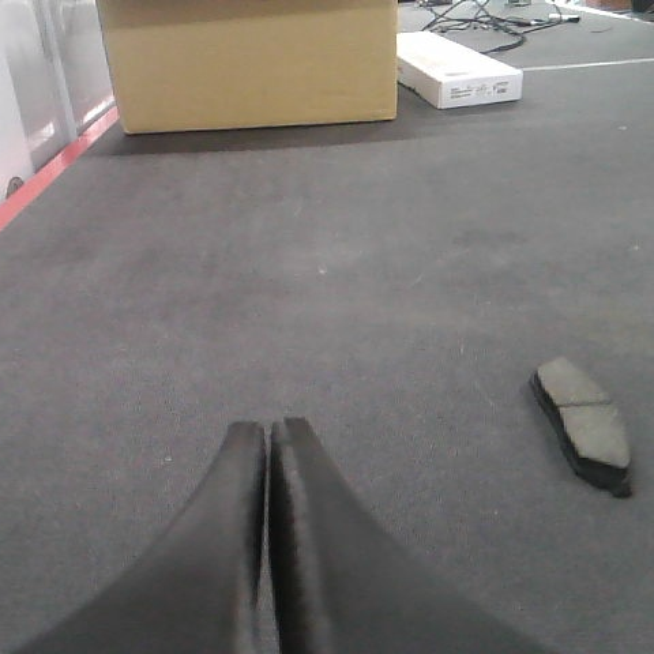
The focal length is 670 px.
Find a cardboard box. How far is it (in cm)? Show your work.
Location: (248, 61)
Opposite edges: (111, 67), (395, 67)
Size in the image = 395 - 111 = 284 px
True size ≈ 45.4 cm
Distance from the camera = focal length · true size / size in the image = 670 · 45.4 / 284 = 107.1 cm
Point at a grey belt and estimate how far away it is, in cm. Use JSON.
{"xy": [297, 271], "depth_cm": 62.2}
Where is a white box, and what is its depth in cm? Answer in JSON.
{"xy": [458, 70], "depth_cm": 116.8}
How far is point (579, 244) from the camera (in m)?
0.620
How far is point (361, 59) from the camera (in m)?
1.050
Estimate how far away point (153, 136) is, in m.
1.132
